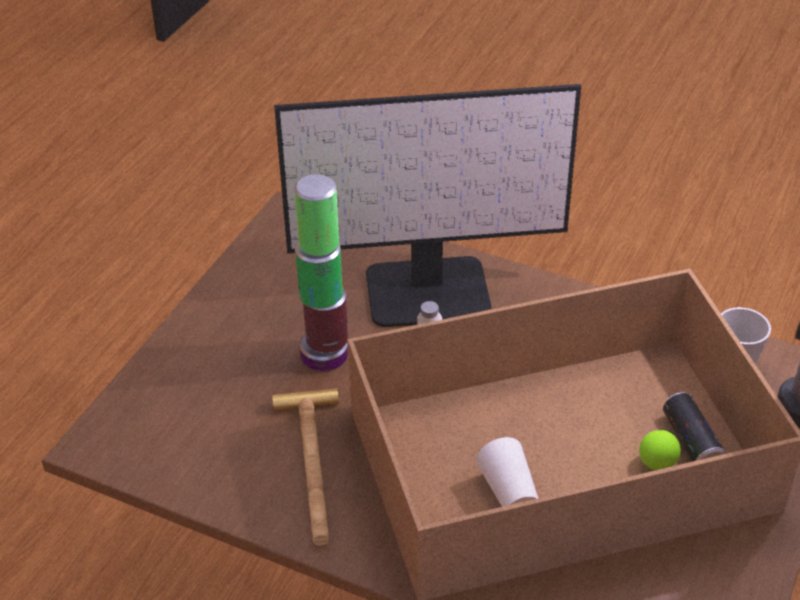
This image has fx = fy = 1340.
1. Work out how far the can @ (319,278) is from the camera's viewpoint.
approx. 7.2 feet
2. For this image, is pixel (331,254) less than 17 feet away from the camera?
yes
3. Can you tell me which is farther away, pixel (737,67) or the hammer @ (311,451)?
pixel (737,67)
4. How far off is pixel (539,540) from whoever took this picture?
approx. 6.5 feet
